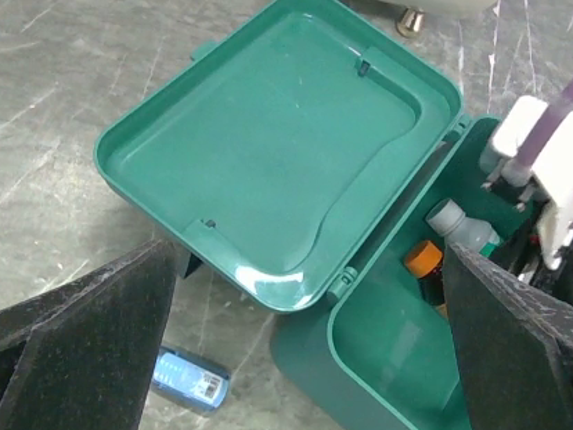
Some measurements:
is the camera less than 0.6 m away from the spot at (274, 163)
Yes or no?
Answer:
yes
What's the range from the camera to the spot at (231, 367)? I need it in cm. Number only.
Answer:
38.9
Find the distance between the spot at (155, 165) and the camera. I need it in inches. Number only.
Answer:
13.1
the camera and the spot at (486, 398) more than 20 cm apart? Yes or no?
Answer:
no
